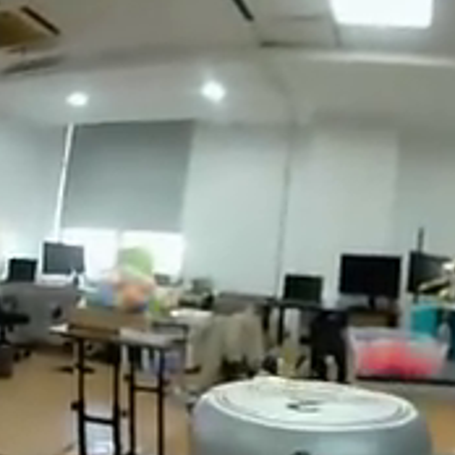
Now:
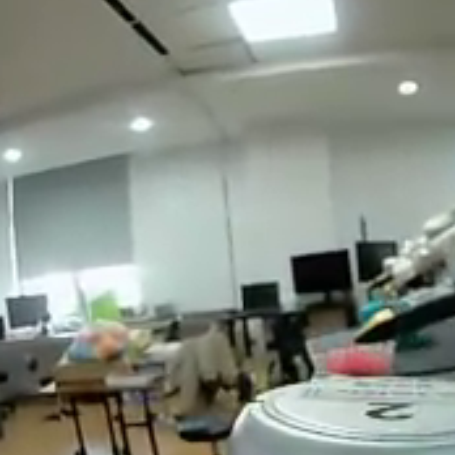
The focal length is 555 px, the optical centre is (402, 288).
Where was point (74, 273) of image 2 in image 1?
[118, 231]
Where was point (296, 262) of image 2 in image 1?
[346, 261]
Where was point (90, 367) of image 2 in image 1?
[107, 315]
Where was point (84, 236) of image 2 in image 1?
[136, 196]
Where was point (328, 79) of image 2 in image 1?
[411, 78]
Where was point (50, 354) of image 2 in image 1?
[74, 303]
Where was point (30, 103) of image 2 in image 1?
[104, 46]
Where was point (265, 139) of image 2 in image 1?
[336, 131]
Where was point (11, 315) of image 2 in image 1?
[46, 260]
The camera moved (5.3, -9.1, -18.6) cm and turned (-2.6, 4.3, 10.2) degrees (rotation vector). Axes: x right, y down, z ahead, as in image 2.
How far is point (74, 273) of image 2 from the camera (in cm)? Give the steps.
Same point in image 1: (118, 231)
Lens distortion: too large to triangulate
Estimated depth ~ 456.1 cm
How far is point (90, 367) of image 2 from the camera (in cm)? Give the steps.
Same point in image 1: (107, 315)
Lens distortion: too large to triangulate
Estimated depth ~ 191.2 cm
